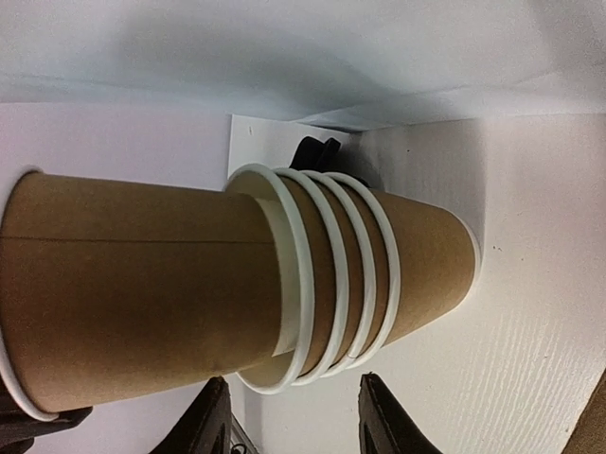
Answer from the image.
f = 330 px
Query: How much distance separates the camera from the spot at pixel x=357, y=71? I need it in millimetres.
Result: Its depth is about 120 millimetres.
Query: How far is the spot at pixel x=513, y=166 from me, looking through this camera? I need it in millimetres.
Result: Close to 146 millimetres.
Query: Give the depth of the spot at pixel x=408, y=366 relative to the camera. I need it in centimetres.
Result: Maybe 20.8 centimetres.
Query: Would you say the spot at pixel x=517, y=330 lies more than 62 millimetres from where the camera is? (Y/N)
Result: Y
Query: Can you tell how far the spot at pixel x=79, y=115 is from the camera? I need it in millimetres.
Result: Looks like 405 millimetres.
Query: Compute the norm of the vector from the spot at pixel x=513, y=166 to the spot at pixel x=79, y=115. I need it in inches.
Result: ~21.2 inches
